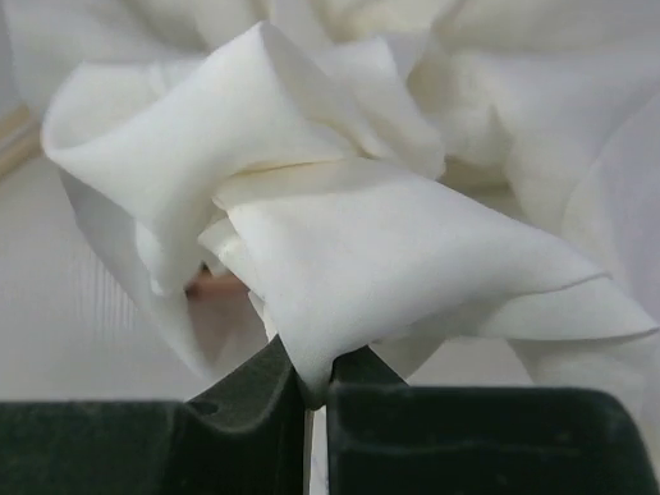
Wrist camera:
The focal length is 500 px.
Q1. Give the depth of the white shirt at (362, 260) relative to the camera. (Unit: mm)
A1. 112 mm

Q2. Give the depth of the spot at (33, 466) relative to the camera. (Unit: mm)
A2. 32 mm

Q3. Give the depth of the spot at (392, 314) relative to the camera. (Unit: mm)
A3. 108 mm

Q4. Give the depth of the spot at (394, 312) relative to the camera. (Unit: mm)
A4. 108 mm

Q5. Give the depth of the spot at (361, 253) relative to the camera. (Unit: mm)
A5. 113 mm

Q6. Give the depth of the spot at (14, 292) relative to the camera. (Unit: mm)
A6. 443 mm

